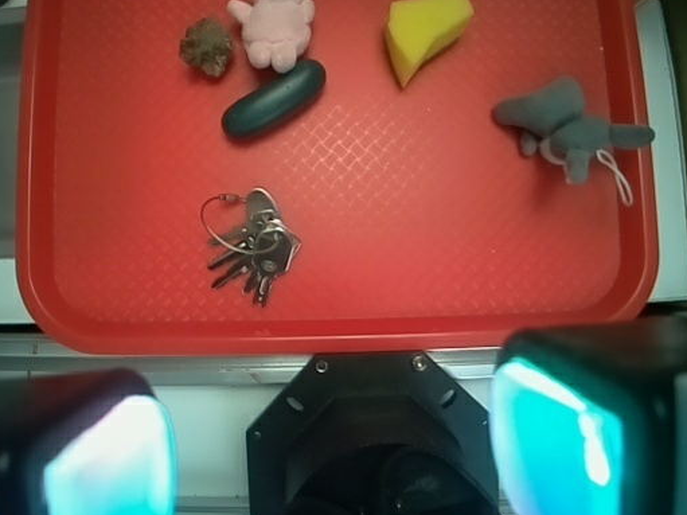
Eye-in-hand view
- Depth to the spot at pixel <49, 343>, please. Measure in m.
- about 0.283 meters
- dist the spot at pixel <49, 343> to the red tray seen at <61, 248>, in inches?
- about 2.5 inches
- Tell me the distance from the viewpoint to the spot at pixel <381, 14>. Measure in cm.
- about 29.1 centimeters
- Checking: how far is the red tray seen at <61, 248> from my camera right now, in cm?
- about 28.1 centimeters
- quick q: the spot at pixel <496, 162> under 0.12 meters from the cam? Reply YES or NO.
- NO
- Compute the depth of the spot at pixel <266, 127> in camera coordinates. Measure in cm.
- about 27.7 centimeters
